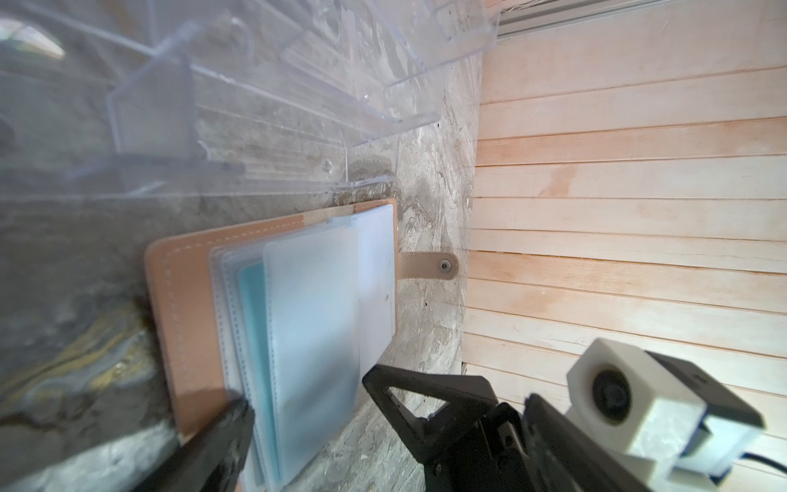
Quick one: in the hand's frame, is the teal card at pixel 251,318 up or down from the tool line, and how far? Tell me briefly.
Estimate: 1.1 in up.

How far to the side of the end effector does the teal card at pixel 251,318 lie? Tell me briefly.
Maybe 1.8 in left.

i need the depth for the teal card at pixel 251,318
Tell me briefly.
Approximately 3.7 in.

